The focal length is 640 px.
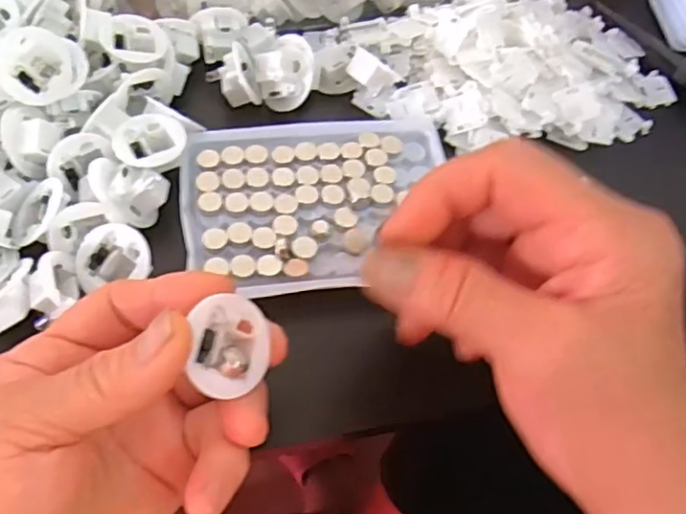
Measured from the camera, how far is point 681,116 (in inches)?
14.68

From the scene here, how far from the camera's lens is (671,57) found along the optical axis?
1.235 ft

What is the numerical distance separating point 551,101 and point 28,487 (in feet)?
0.974

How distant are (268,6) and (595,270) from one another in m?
0.247

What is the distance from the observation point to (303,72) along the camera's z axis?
326 millimetres

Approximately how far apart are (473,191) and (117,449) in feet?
0.484

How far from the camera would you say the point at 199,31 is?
1.103 feet

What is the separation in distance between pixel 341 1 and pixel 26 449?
0.942ft

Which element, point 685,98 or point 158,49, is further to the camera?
point 685,98

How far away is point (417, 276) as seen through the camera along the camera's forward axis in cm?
20.8

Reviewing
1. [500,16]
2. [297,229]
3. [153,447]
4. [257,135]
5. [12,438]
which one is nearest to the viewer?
[12,438]

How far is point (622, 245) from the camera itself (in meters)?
0.183

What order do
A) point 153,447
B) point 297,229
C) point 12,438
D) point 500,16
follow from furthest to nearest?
point 500,16, point 297,229, point 153,447, point 12,438

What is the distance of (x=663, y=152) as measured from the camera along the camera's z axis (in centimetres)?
38.1

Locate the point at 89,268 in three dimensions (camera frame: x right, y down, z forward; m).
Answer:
(-0.108, 0.005, 0.267)

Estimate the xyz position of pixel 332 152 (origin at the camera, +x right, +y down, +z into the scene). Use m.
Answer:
(-0.005, -0.052, 0.317)

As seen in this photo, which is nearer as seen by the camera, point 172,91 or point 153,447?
point 153,447

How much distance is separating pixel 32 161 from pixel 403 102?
7.34 inches

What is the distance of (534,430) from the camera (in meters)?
0.198

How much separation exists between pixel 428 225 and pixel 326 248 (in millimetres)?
89

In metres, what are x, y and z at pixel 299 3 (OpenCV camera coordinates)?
(-0.025, -0.142, 0.358)

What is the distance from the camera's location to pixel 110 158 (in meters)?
0.290

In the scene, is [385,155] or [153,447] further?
[385,155]
